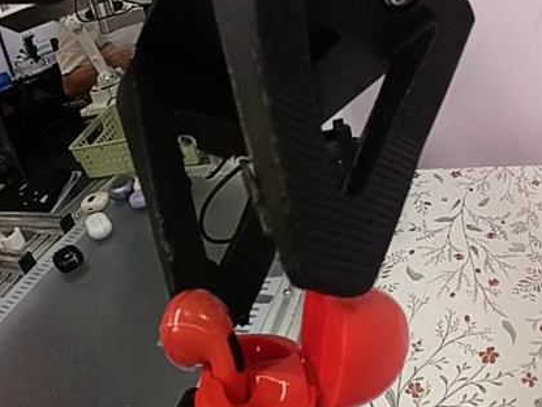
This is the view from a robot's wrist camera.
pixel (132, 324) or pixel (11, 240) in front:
Pixel (132, 324)
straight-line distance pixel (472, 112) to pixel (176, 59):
25.1 in
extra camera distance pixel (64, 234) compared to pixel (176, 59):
23.2 in
